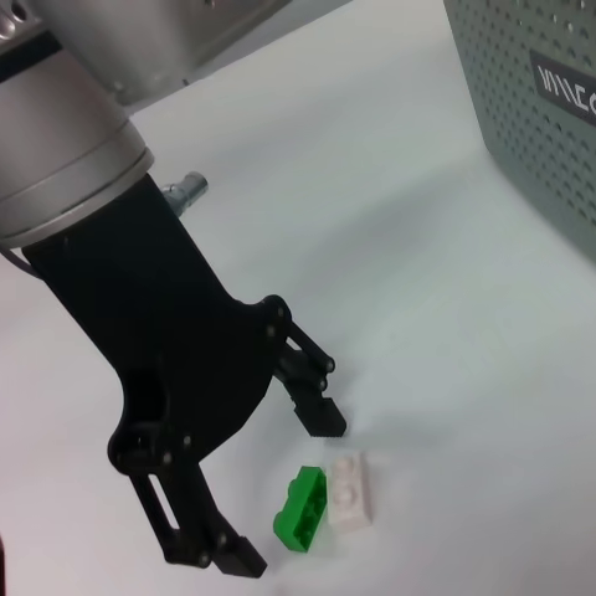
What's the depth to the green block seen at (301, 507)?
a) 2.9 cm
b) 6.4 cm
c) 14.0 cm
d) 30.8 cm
d) 30.8 cm

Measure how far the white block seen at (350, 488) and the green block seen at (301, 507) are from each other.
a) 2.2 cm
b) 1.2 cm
a) 2.2 cm

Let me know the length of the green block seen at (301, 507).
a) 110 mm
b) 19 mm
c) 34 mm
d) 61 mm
c) 34 mm

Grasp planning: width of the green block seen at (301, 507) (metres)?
0.017 m

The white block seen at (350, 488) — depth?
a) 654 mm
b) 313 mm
b) 313 mm

